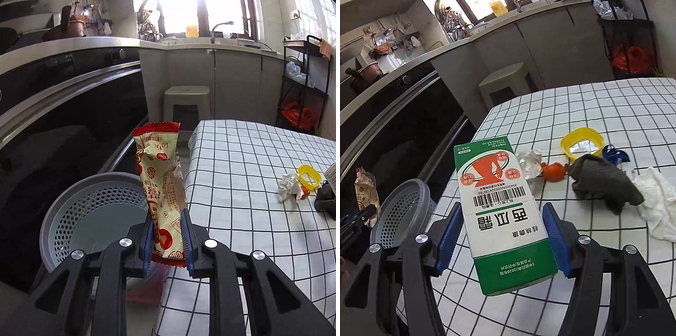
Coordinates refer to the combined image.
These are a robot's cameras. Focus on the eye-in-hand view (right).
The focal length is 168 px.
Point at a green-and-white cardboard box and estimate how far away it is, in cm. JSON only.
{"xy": [502, 208], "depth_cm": 10.7}
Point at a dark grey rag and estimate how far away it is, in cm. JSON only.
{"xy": [605, 181], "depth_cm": 15.0}
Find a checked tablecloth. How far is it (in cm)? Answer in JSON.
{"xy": [637, 113], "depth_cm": 25.4}
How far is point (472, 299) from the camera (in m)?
0.17
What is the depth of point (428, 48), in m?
1.16
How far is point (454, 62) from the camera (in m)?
0.80
